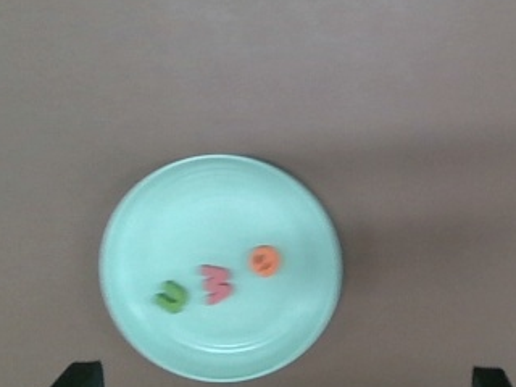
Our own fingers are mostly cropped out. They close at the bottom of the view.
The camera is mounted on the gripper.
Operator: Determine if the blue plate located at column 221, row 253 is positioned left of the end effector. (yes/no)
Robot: Yes.
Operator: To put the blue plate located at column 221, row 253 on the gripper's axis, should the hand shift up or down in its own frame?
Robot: Down.
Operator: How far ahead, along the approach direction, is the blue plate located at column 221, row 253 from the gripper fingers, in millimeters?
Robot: ~375 mm.
